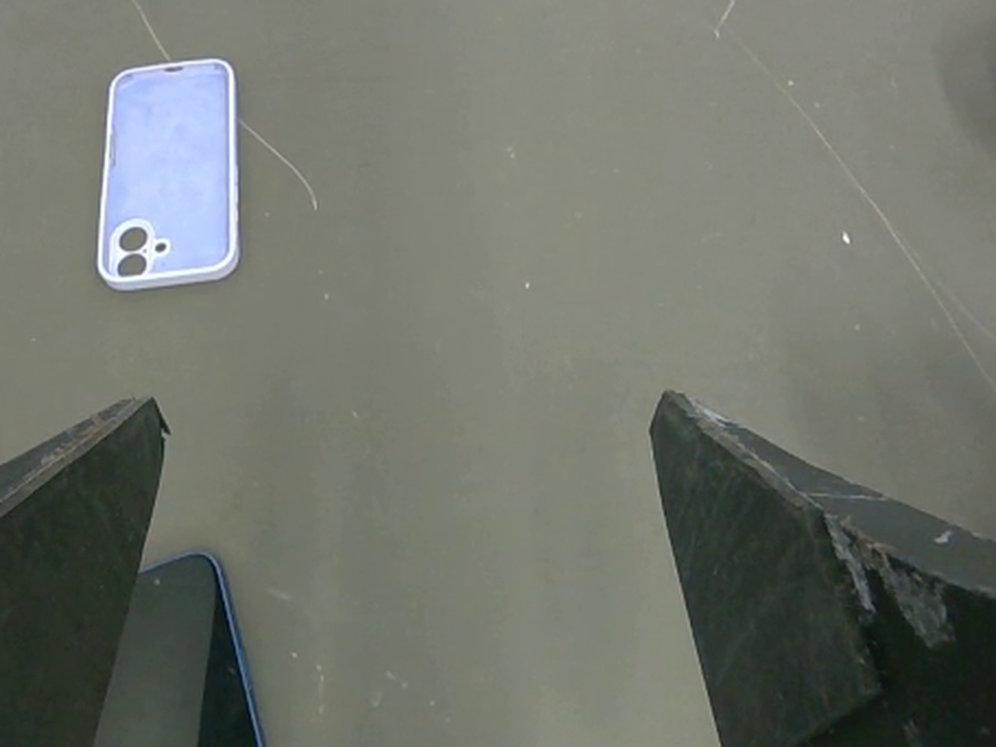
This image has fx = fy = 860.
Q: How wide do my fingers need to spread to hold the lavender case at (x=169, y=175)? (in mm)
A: 81 millimeters.
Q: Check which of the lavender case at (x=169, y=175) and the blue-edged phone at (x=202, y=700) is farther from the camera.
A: The lavender case.
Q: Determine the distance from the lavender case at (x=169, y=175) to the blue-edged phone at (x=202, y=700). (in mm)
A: 282 millimeters.
